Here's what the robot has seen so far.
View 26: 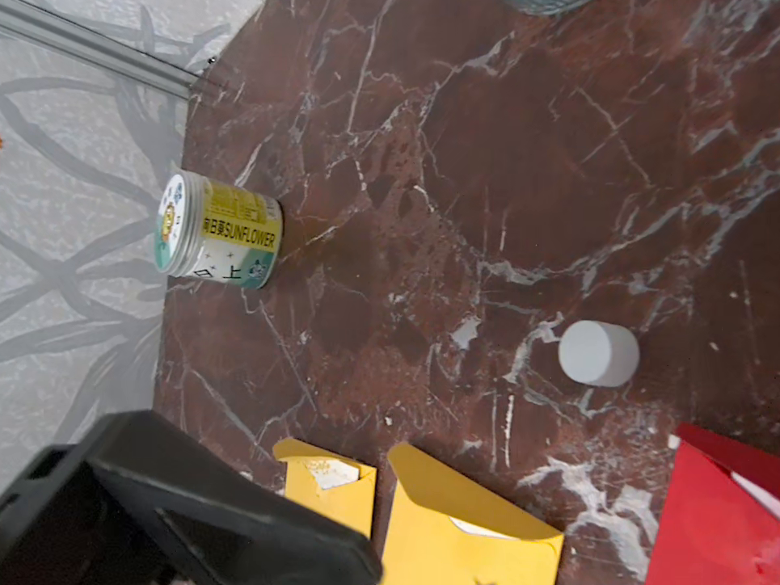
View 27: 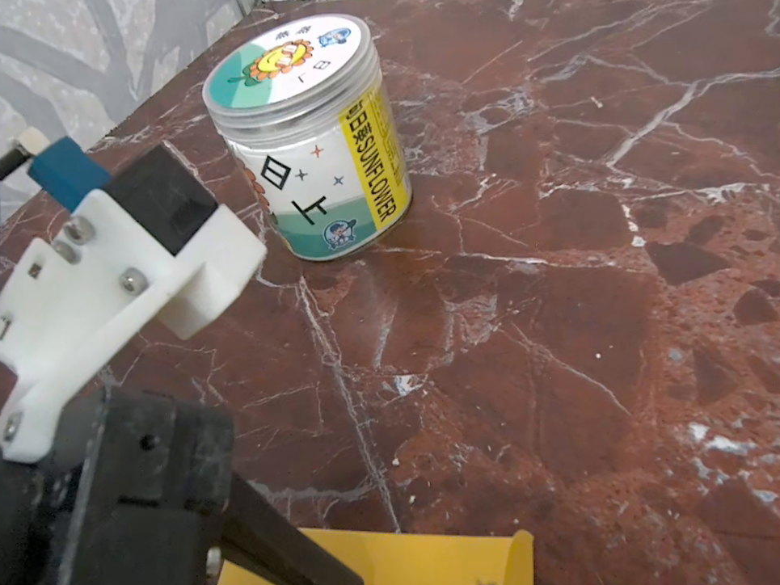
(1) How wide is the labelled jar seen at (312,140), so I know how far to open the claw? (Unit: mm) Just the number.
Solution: 72
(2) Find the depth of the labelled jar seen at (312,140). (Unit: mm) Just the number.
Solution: 242
